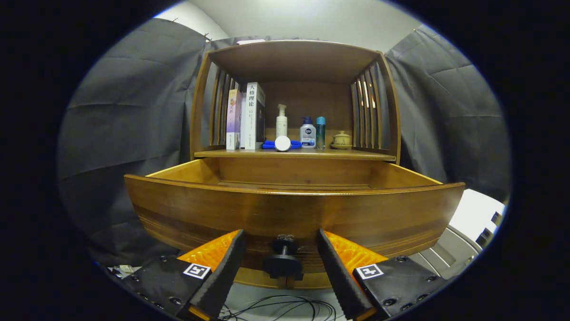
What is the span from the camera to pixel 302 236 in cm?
14.3

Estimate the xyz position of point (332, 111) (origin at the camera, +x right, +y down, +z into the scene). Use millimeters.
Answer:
(211, -255, 648)

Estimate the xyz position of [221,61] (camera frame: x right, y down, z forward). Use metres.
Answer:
(-0.219, -0.401, 0.402)

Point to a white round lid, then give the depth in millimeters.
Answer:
(283, 143), 352 millimeters

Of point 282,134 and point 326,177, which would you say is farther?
point 282,134

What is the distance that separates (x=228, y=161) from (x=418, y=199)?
0.466 meters

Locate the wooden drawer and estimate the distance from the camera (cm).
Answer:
(291, 212), 14.0 cm

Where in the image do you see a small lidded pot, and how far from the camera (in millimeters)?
(342, 139), 563 millimeters

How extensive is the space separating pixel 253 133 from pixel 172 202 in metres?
0.365

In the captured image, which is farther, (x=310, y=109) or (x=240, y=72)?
(x=310, y=109)

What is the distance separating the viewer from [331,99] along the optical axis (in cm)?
64.3

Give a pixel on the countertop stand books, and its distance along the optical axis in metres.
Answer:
(245, 117), 0.472 metres

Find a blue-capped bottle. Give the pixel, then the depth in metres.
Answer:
(308, 132), 0.558 metres

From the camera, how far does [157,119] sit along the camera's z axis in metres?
0.644

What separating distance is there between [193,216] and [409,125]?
135.9cm

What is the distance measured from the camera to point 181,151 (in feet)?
2.588

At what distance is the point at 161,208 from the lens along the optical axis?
154mm

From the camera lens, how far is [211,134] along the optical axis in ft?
1.470

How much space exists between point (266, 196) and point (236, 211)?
1.48 inches

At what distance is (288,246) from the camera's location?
0.452 ft

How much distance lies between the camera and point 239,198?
141mm

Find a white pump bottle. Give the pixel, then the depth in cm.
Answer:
[281, 120], 56.5 cm

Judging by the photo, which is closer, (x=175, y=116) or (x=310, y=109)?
(x=310, y=109)
